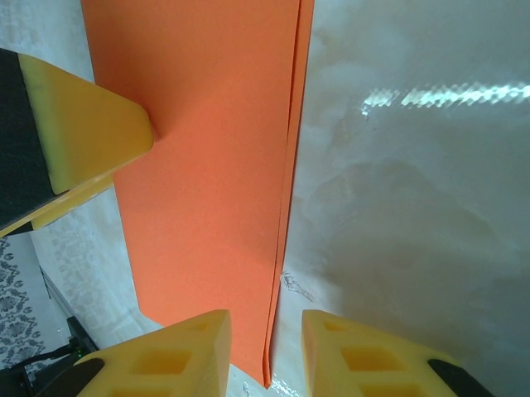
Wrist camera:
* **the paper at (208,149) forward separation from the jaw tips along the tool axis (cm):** 4.6
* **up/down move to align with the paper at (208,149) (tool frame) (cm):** 3.8 up
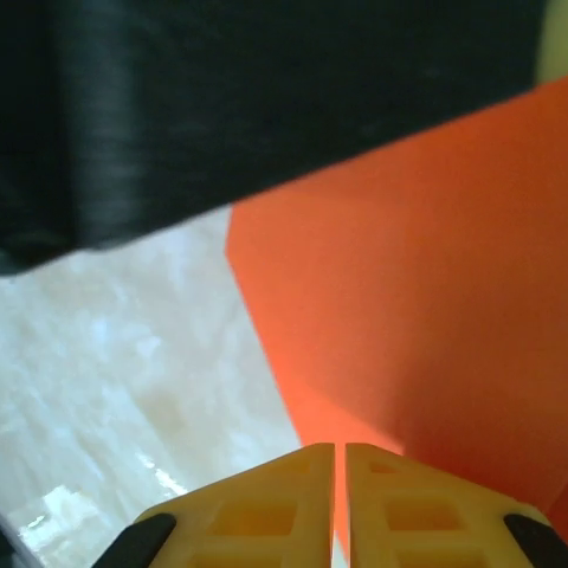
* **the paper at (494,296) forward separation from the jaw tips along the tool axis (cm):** 0.7
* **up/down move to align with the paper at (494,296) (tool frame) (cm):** 3.5 up
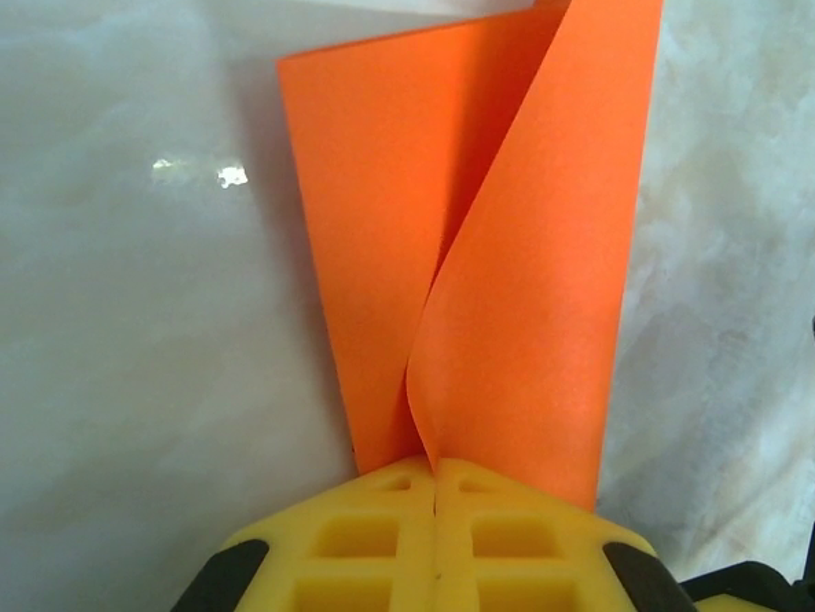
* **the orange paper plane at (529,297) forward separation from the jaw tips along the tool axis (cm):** 1.1
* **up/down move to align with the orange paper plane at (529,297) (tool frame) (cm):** 3.1 up
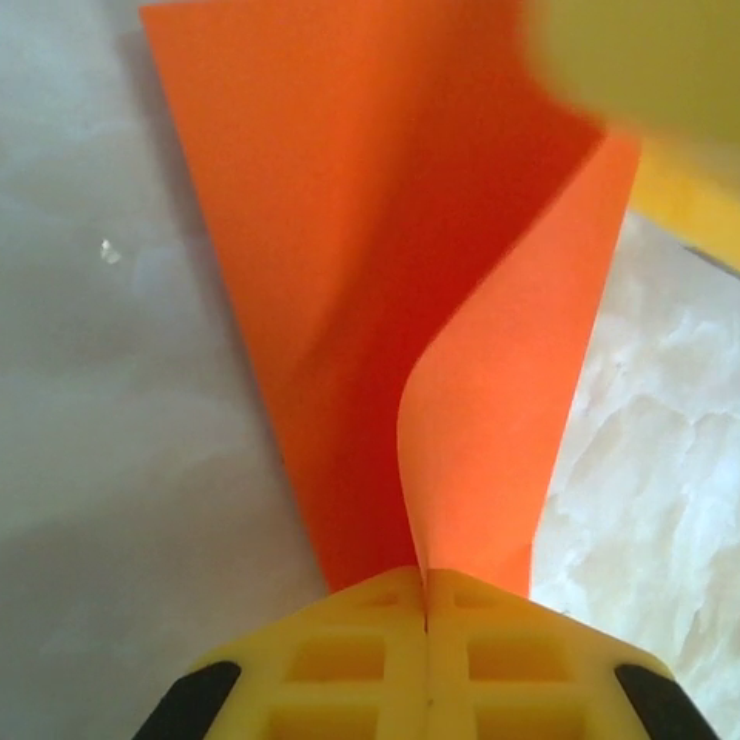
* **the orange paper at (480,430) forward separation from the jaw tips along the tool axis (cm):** 2.2
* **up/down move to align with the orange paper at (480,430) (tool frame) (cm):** 1.7 up
